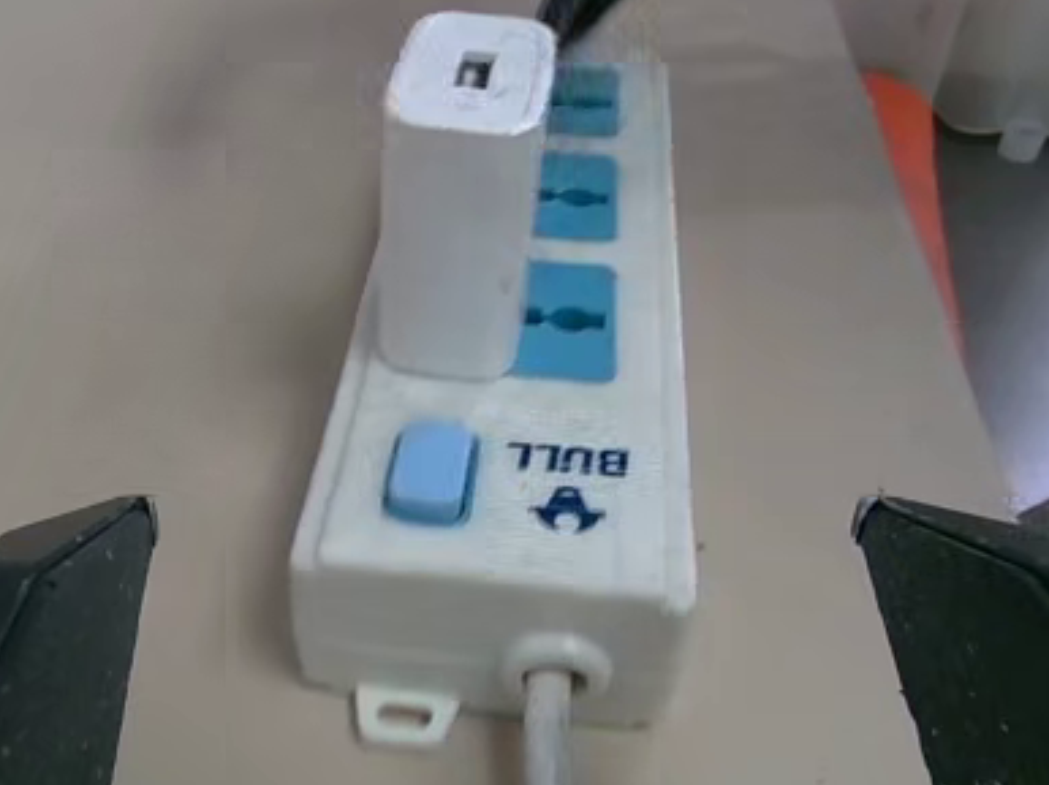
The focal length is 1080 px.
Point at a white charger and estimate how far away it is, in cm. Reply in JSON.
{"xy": [463, 196], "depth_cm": 15.4}
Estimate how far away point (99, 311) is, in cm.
24.3
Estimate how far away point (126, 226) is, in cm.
26.7
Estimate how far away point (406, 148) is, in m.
0.15
